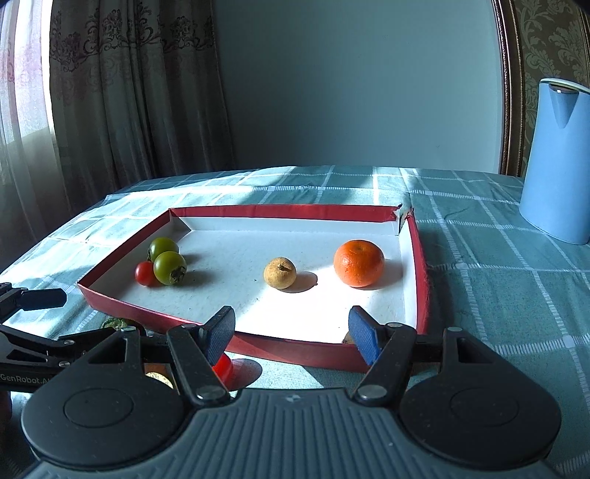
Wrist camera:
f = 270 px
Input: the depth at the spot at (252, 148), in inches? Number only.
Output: 50
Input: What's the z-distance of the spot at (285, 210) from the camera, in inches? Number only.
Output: 13
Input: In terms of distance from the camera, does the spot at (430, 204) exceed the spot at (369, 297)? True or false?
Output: true
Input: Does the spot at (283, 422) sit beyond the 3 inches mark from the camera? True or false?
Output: false
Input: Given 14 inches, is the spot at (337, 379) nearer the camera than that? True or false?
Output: true
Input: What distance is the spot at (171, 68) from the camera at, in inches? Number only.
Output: 38
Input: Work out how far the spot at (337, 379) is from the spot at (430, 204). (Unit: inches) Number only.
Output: 12
